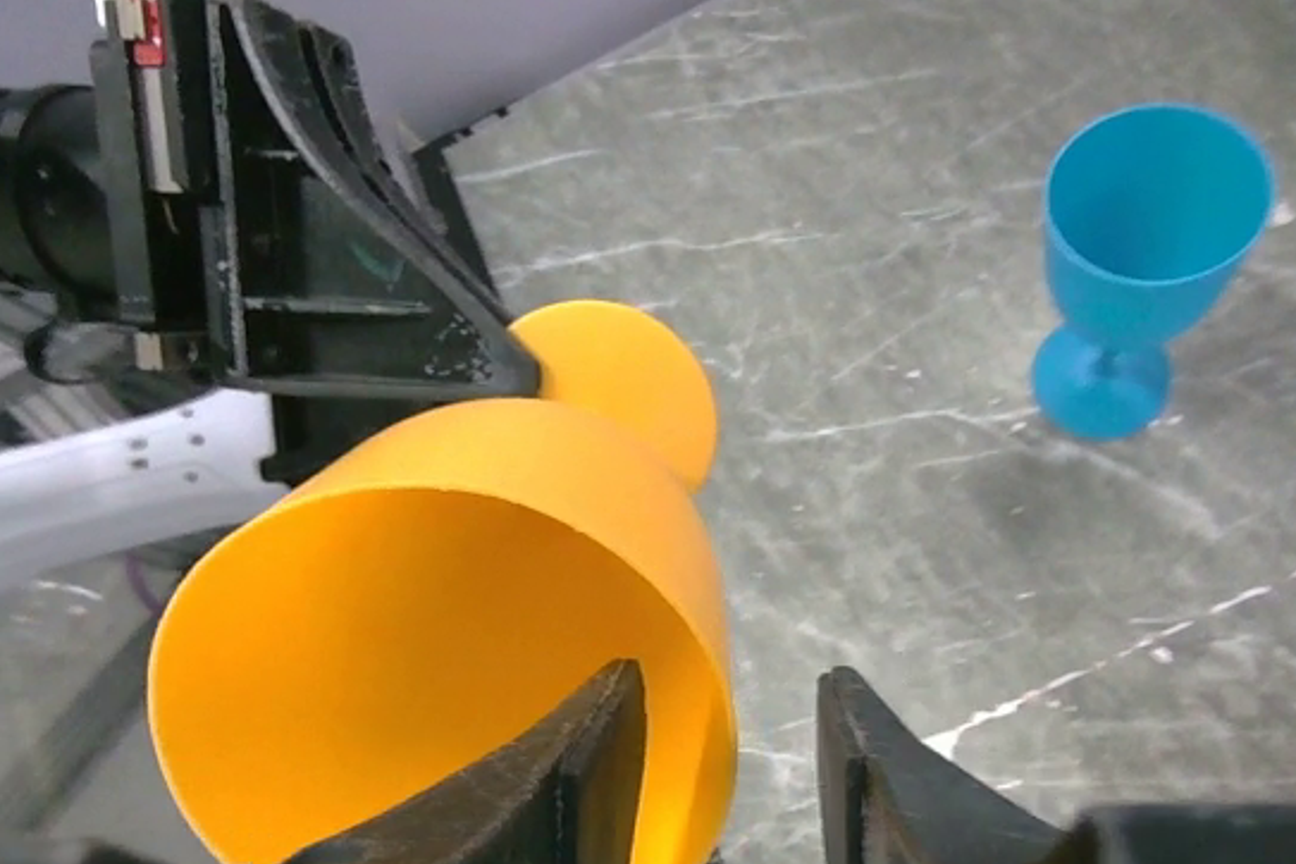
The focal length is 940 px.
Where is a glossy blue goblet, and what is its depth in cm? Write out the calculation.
Pixel: (1161, 194)
Edge pixels: (1046, 218), (1209, 309)
Size in the image = √((1209 - 1046)² + (309 - 218)²) = 187 px
True size ≈ 7.6 cm
Depth = focal length · true size / size in the image = 940 · 7.6 / 187 = 38.2 cm
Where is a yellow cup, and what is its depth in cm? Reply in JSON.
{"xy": [385, 628], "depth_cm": 16.7}
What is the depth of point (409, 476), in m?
0.130
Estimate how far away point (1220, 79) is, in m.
0.546
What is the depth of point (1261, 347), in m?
0.505
